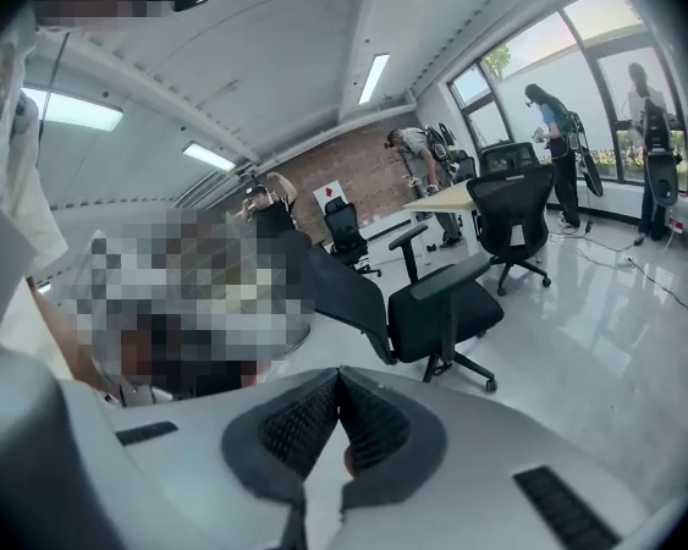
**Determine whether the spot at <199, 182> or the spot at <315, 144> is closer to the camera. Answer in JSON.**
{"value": "spot at <199, 182>"}

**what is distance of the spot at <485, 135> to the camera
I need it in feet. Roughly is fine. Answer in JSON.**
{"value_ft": 8}

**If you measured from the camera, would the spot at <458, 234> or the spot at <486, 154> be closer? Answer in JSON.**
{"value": "spot at <486, 154>"}

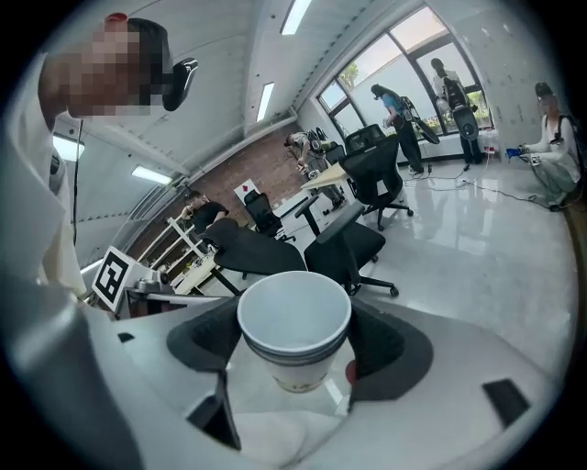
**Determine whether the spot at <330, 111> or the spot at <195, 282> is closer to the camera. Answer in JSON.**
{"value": "spot at <195, 282>"}

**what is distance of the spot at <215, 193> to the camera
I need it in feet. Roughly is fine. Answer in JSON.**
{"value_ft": 12}

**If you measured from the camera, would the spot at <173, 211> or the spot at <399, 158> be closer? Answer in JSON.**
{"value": "spot at <399, 158>"}

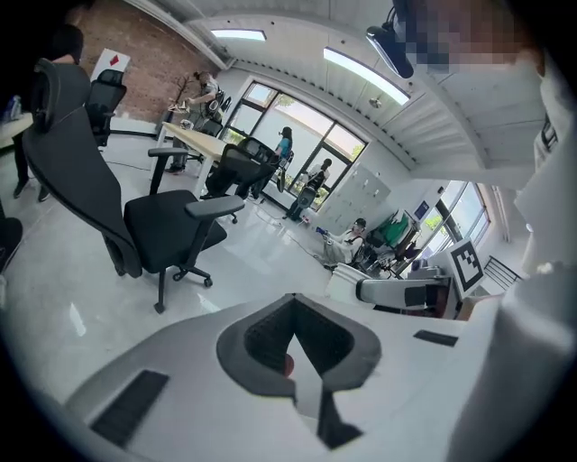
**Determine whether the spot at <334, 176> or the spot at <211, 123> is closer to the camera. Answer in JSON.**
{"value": "spot at <211, 123>"}

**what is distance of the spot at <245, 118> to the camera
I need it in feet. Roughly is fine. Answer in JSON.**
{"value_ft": 10}

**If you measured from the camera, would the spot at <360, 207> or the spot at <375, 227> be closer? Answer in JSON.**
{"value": "spot at <360, 207>"}

